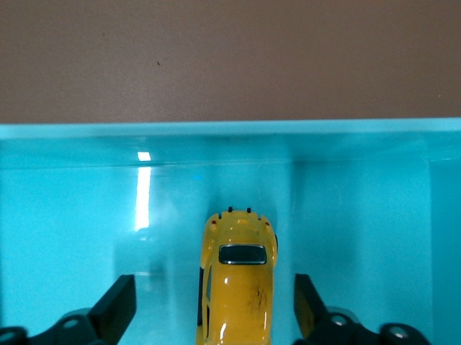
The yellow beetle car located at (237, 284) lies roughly 3 centimetres from the fingertips.
